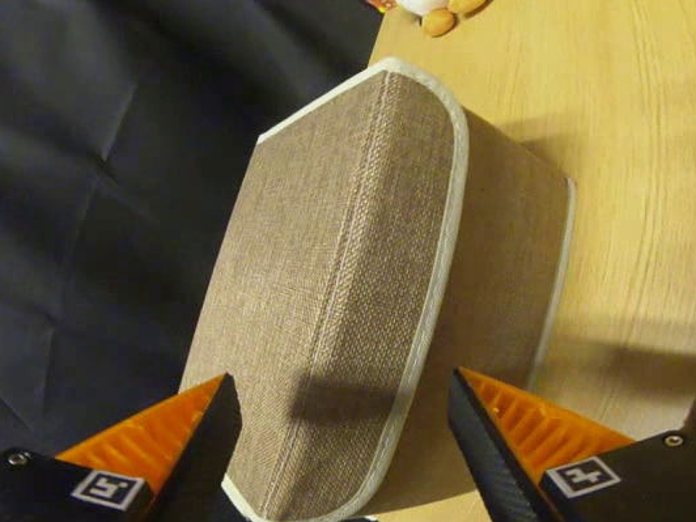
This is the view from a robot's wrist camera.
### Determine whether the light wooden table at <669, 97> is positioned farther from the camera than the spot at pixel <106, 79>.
no

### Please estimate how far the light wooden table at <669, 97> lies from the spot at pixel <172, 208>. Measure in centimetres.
85.2 centimetres

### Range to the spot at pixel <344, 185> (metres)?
0.192 metres

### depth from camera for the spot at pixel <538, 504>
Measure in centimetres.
7.1 centimetres

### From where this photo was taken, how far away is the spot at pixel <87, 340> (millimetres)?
755 millimetres

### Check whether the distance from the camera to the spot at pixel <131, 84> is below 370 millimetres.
no

